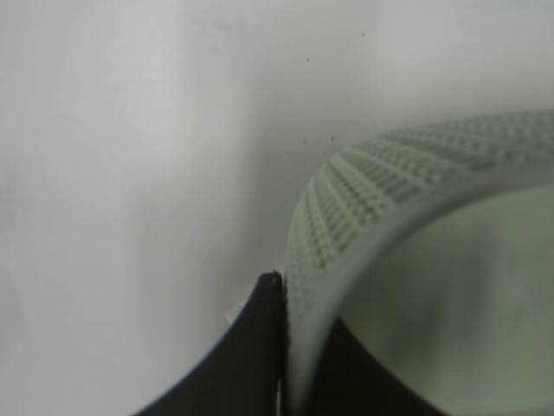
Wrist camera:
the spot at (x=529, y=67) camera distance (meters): 0.19
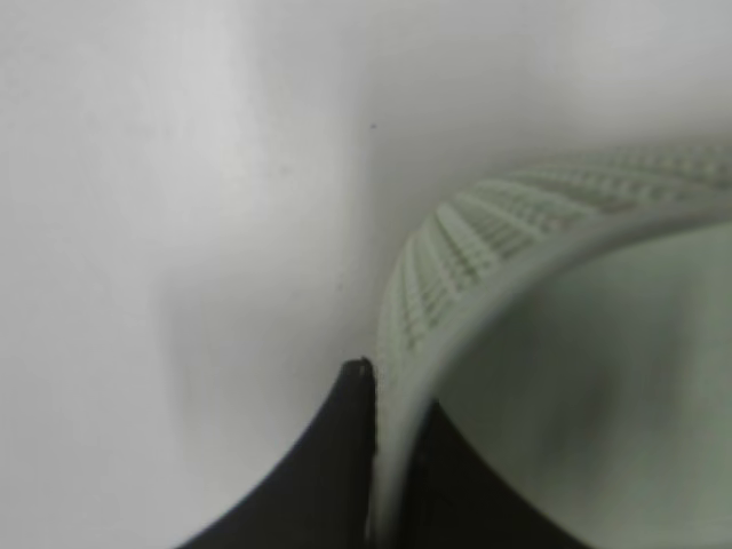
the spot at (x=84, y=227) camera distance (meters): 0.15
